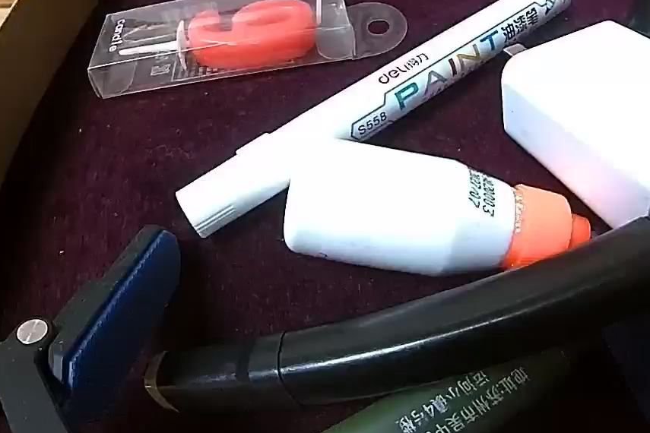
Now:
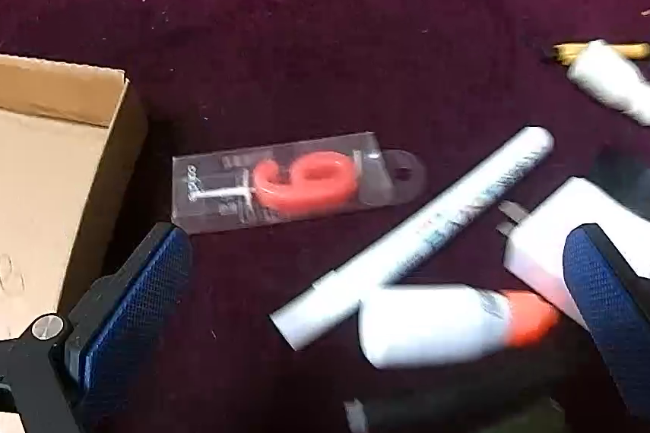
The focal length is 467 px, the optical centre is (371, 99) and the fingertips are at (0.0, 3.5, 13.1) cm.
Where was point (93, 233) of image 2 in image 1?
[4, 92]
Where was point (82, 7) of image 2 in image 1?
out of view
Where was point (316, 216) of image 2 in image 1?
[260, 72]
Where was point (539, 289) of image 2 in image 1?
[551, 164]
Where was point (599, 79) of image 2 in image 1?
out of view
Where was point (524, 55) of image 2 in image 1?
out of view
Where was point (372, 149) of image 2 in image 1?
out of view
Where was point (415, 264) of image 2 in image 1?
[378, 124]
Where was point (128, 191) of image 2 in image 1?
[63, 66]
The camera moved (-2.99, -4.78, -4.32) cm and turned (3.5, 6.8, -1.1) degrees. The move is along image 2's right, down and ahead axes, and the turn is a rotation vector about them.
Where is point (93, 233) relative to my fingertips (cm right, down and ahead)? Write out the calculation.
Match in image 1: (4, 92)
Lens distortion: too large to triangulate
Depth by eye ≈ 14.6 cm
Right of the camera ≈ -10.3 cm
Down from the camera ≈ 5.0 cm
From the fingertips = (right, down, depth) - fingertips = (-10.3, 5.0, 14.6) - (0.0, 3.5, 13.1) = (-10.3, 1.5, 1.5) cm
Would closing now pinch that exact spot? no
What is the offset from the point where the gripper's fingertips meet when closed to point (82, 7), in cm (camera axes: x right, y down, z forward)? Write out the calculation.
Match in image 1: out of view, so can't triangulate
Depth by eye ≈ 25.0 cm
Right of the camera ≈ -18.3 cm
Down from the camera ≈ -5.8 cm
From the fingertips = (right, down, depth) - fingertips = (-18.3, -5.8, 25.0) - (0.0, 3.5, 13.1) = (-18.3, -9.3, 11.9) cm
Would closing now pinch that exact spot? no
